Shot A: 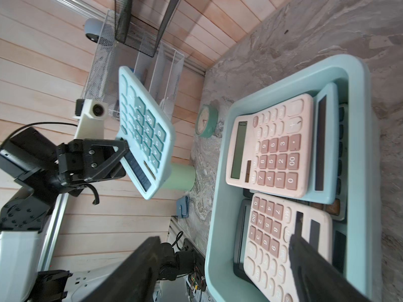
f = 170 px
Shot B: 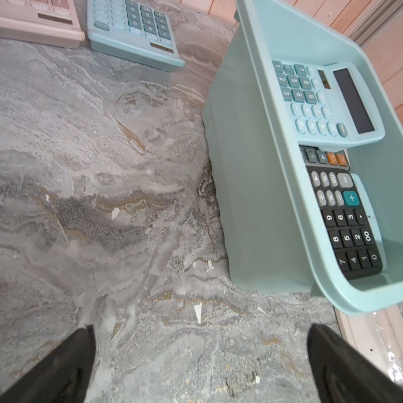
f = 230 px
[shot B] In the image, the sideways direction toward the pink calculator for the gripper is left.
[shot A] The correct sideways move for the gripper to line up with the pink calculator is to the right.
